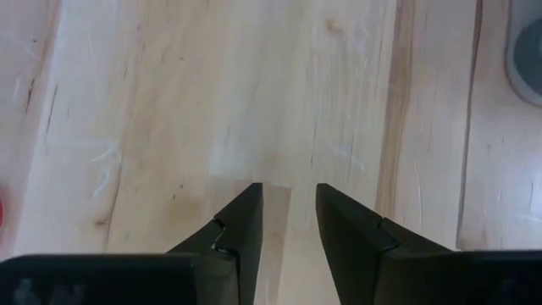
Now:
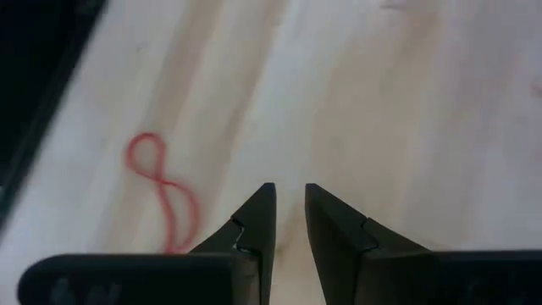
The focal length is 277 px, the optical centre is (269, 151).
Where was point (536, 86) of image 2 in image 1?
[326, 21]
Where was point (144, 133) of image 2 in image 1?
out of view
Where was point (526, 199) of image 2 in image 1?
[323, 126]
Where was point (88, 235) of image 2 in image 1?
out of view
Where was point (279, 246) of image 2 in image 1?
[104, 216]
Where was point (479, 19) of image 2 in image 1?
out of view
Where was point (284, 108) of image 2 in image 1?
[88, 68]
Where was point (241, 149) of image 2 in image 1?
[46, 120]
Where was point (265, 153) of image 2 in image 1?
[74, 121]
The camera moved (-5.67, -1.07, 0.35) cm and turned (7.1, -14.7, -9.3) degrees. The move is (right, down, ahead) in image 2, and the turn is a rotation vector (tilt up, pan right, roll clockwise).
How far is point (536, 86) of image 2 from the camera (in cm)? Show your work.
Match in image 1: (326, 21)
Lens distortion: small
With the camera's turn undone = (326, 21) rotated by (-7.1, 14.7, 9.3) degrees = (420, 67)
Shift in x = 420 - 536 = -116 px
Pixels from centre = 420 - 269 = 151 px
Depth = (focal length × move right - pixels from centre × move ahead) / shift = (277 × (-5.67) - 151 × 0.35) / (-116) = (-1570.59 - 52.85) / (-116) = -1623.44 / (-116) = 14.0 cm
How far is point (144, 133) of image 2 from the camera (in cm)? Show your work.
Match in image 1: out of view, so can't triangulate
Depth ≈ 18.0 cm
